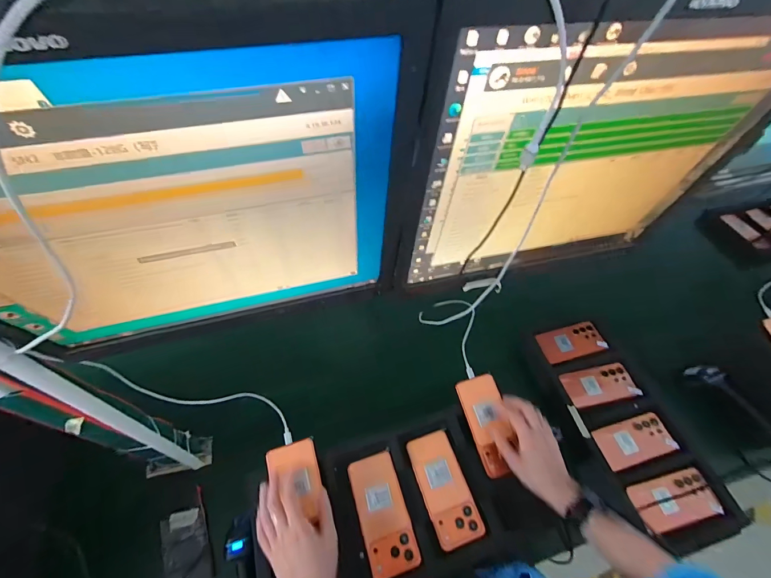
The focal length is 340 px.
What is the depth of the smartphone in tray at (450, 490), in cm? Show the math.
Opposite edges: (424, 435), (465, 544)
Actual size ≈ 19.8 cm
Size in pixels = √((465 − 424)² + (544 − 435)²) = 116 px
Depth = focal length × actual size ÷ size in pixels = 340 × 19.8 ÷ 116 = 58.0 cm
